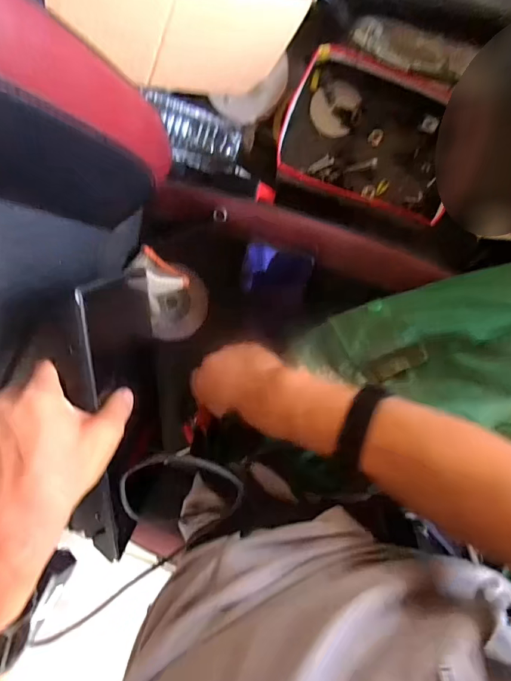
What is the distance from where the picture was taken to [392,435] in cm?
27.9

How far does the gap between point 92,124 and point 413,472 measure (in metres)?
0.325

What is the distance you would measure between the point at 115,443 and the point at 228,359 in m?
0.129

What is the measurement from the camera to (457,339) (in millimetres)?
347

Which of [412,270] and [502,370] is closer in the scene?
[502,370]

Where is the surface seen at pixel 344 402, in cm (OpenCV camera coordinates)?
(7.0, 4.8, 31.0)

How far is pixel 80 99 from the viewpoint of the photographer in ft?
0.854

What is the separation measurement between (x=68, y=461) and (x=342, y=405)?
207mm

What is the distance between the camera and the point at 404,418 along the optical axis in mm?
278

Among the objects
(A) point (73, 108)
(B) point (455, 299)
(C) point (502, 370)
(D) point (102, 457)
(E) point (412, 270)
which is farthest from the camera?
(E) point (412, 270)

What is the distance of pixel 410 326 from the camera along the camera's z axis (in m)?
0.364

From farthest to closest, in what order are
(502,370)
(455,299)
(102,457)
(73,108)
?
(455,299) > (502,370) > (102,457) > (73,108)

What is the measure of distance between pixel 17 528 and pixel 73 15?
354mm

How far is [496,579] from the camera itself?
1.031ft

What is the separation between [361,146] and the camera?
0.502 metres

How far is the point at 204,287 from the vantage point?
50.8 cm

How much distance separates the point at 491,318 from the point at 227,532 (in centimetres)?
29.6

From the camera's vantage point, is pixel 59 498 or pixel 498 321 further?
pixel 498 321

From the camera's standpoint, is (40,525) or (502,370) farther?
(502,370)

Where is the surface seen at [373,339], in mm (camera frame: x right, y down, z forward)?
(113, -1, 378)

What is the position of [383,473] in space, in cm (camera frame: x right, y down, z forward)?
(8.9, 9.3, 27.8)

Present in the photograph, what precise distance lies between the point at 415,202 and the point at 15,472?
501 mm

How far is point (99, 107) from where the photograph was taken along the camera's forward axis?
27.3cm
